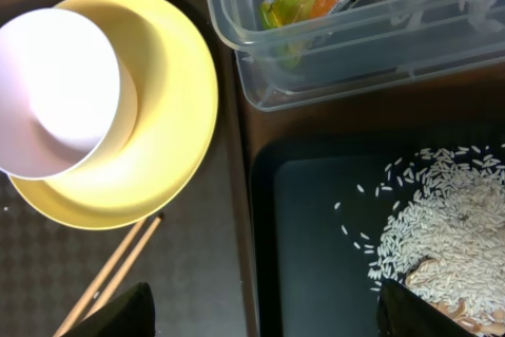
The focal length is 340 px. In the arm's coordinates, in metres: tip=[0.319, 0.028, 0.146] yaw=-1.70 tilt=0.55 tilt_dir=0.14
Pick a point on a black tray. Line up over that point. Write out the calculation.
Black tray: at (317, 299)
Where the gripper would land: (294, 256)
Gap right in the picture ≈ 0.016 m
Gap up in the picture ≈ -0.029 m
Picture right, in the arm's axes = (cos(yaw), sin(yaw)) = (cos(-1.70), sin(-1.70)) = (-0.129, -0.992)
Picture up, in the arm's axes = (-sin(yaw), cos(yaw)) = (0.992, -0.129)
Move = gap right × picture right + gap up × picture up = 0.016 × (-0.129, -0.992) + (-0.029) × (0.992, -0.129) = (-0.031, -0.012) m
New position = tip + move = (0.319, 0.028) + (-0.031, -0.012) = (0.288, 0.016) m
Distance to move = √((-0.031)² + (-0.012)²) = 0.033 m
Lined up before moving (within 0.02 m)? 0.033 ≥ 0.02, so no
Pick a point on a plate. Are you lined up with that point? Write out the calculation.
Plate: at (99, 198)
Where the gripper would land: (294, 256)
Gap right in the picture ≈ -0.155 m
Gap up in the picture ≈ 0.042 m
Picture right, in the arm's axes = (cos(yaw), sin(yaw)) = (cos(-1.70), sin(-1.70)) = (-0.129, -0.992)
Picture up, in the arm's axes = (-sin(yaw), cos(yaw)) = (0.992, -0.129)
Move = gap right × picture right + gap up × picture up = -0.155 × (-0.129, -0.992) + 0.042 × (0.992, -0.129) = (0.062, 0.148) m
New position = tip + move = (0.319, 0.028) + (0.062, 0.148) = (0.381, 0.176) m
Distance to move = √(0.062² + 0.148²) = 0.160 m
Lined up (within 0.02 m)? 0.160 ≥ 0.02, so no
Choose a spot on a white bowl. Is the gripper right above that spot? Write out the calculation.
White bowl: at (53, 103)
Where the gripper would land: (294, 256)
Gap right in the picture ≈ -0.196 m
Gap up in the picture ≈ 0.120 m
Picture right, in the arm's axes = (cos(yaw), sin(yaw)) = (cos(-1.70), sin(-1.70)) = (-0.129, -0.992)
Picture up, in the arm's axes = (-sin(yaw), cos(yaw)) = (0.992, -0.129)
Move = gap right × picture right + gap up × picture up = -0.196 × (-0.129, -0.992) + 0.120 × (0.992, -0.129) = (0.144, 0.179) m
New position = tip + move = (0.319, 0.028) + (0.144, 0.179) = (0.463, 0.207) m
Distance to move = √(0.144² + 0.179²) = 0.230 m
Lined up (within 0.02 m)? 0.230 ≥ 0.02, so no
